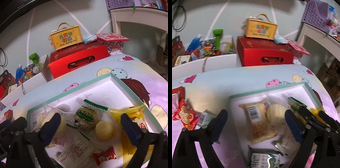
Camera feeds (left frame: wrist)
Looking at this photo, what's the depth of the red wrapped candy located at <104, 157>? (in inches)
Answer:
Around 3.4 inches
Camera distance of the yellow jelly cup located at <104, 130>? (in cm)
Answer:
Around 11.0 centimeters
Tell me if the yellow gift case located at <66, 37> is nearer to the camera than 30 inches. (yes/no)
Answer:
Yes
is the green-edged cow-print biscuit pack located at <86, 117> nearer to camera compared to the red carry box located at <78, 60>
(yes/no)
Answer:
Yes
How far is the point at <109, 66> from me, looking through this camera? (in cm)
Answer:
Around 28.5 centimeters
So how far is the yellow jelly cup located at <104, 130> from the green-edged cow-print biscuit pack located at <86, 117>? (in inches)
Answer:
Around 1.9 inches
